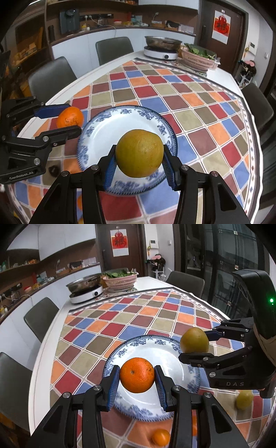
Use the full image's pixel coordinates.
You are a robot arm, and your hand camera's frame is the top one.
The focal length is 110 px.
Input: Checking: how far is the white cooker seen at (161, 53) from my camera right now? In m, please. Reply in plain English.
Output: From the viewpoint of this photo, the white cooker seen at (161, 53) is 0.550 m away.
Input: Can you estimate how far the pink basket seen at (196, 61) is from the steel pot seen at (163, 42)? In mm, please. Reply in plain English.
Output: As the crow flies, the steel pot seen at (163, 42) to the pink basket seen at (196, 61) is 220 mm.
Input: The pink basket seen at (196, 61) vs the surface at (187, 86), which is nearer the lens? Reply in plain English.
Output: Between the surface at (187, 86) and the pink basket seen at (196, 61), the nearer to the camera turns out to be the surface at (187, 86).
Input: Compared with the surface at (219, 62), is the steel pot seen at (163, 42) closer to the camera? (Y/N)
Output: Y
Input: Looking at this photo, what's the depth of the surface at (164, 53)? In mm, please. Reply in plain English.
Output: The surface at (164, 53) has a depth from the camera of 546 mm.
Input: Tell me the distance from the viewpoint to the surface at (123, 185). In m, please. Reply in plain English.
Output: The camera sees the surface at (123, 185) at a depth of 0.157 m.
